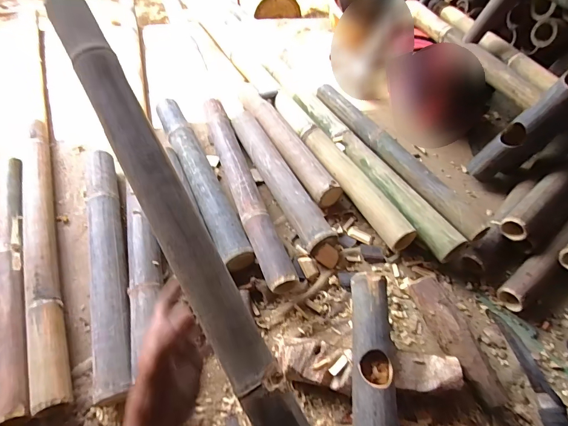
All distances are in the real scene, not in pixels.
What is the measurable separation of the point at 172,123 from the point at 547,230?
99.9cm

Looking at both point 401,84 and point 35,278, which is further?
point 401,84

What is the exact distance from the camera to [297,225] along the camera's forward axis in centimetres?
83.9

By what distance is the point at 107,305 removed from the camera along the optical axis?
0.68 m

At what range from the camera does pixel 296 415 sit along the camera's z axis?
39.0cm

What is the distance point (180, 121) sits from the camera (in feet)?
3.35

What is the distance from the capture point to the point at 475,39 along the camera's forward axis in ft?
3.34

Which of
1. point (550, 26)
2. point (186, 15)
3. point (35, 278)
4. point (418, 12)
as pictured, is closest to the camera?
point (35, 278)

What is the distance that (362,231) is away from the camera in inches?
34.81

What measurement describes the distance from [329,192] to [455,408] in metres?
0.51

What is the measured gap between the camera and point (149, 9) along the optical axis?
1.99 metres

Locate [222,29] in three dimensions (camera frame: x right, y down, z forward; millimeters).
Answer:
(-244, -733, 1418)

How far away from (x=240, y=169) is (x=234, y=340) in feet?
1.86

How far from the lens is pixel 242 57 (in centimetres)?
128.7

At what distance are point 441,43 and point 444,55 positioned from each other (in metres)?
0.03

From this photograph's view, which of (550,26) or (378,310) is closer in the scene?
(378,310)

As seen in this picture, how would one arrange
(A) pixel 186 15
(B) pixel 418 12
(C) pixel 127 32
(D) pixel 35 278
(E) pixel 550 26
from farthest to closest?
(A) pixel 186 15, (C) pixel 127 32, (B) pixel 418 12, (E) pixel 550 26, (D) pixel 35 278

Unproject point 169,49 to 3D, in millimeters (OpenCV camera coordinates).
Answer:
(-437, -620, 1350)

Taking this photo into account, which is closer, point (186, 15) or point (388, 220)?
point (388, 220)

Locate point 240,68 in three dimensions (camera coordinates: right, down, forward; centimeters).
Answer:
(-15.5, -51.6, 126.9)

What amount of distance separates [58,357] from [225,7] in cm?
148.0

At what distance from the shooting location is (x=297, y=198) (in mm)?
856

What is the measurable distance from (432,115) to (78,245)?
1083mm
